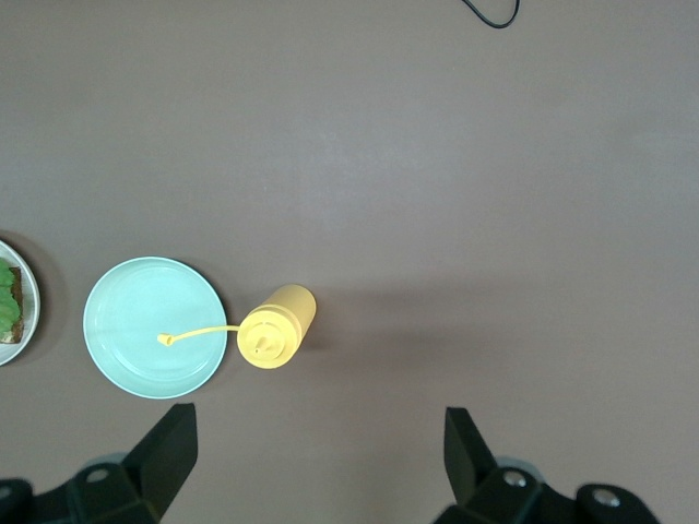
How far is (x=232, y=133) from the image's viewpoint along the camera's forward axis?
566 mm

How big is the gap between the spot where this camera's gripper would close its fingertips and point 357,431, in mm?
477

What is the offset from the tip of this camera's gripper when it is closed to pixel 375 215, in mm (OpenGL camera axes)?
(42, 125, -408)

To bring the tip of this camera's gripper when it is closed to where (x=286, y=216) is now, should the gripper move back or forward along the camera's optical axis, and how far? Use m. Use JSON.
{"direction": "forward", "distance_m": 0.411}

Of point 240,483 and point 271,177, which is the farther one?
point 240,483

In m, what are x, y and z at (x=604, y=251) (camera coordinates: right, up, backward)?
(0.343, 0.017, -0.571)

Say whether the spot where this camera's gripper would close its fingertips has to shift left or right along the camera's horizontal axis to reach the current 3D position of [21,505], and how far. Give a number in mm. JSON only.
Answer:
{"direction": "left", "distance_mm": 66}

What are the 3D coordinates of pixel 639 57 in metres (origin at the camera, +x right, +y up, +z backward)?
(0.373, 0.269, -0.544)

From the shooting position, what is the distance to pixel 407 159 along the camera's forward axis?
1.849ft

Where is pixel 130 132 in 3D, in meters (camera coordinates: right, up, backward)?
(-0.301, 0.178, -0.569)

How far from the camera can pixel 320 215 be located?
0.574 m

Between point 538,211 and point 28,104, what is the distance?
2.314 ft

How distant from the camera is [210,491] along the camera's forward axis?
0.621 metres

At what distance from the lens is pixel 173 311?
0.586 meters

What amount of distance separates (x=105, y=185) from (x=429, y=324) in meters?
0.487

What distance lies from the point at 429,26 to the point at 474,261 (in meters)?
0.314

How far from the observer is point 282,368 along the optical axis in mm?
598

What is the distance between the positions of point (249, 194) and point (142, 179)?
0.490ft

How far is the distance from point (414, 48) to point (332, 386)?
0.472 metres

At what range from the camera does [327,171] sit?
1.863ft

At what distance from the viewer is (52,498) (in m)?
0.105

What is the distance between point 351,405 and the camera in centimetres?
60.1

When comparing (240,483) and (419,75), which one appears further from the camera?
(240,483)

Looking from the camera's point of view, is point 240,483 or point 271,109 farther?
point 240,483

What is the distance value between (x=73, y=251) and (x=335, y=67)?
1.453 feet
